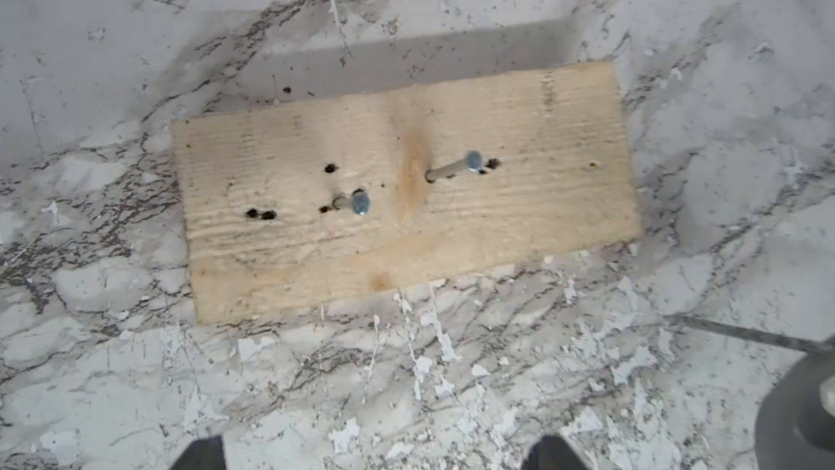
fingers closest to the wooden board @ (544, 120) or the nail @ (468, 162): The nail.
